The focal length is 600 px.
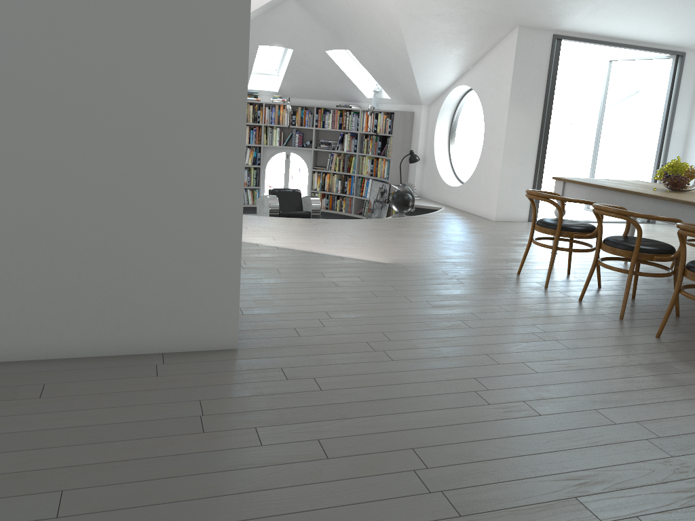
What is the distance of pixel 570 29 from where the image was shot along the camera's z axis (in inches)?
299

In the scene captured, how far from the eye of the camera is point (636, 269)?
176 inches

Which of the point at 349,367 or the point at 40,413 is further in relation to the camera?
the point at 349,367

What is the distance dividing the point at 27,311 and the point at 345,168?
8.53 meters

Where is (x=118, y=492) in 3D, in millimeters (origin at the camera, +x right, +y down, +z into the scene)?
(-710, 774, 1864)

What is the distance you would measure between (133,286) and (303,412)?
1.02 meters

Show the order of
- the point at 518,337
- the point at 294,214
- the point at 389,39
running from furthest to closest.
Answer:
the point at 294,214
the point at 389,39
the point at 518,337

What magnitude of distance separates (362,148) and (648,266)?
232 inches

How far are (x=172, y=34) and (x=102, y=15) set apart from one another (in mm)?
285

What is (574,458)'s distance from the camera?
7.37 feet

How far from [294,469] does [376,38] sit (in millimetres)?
7113

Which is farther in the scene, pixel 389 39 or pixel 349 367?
pixel 389 39

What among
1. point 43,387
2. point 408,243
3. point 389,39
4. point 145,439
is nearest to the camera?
point 145,439

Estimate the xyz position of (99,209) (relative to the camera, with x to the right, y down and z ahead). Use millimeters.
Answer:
(-1112, -146, 2698)

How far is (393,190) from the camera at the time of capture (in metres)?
10.1

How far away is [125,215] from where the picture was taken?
2738mm

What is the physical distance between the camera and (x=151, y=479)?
1939 millimetres

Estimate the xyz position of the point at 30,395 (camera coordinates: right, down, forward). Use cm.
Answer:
(-127, 62, 242)

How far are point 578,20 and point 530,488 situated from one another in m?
6.79

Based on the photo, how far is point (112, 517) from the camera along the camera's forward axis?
1.75 m

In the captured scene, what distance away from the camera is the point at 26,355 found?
273 cm

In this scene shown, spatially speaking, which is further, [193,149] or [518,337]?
[518,337]

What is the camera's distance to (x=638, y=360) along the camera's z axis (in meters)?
3.30
